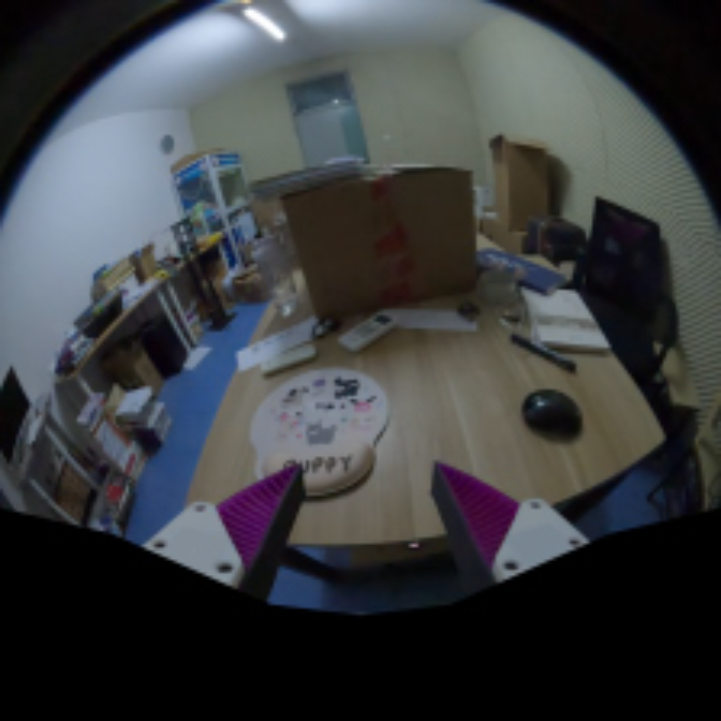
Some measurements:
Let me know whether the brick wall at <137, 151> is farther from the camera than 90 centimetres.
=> Can't see any brick wall
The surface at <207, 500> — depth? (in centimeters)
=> 34.4
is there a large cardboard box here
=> Yes
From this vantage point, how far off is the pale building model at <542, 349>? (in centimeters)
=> Pale building model not found
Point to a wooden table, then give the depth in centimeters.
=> <452, 381>, 45.0 centimetres
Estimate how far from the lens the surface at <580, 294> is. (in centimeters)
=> 105.6
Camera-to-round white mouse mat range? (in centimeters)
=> 43.4
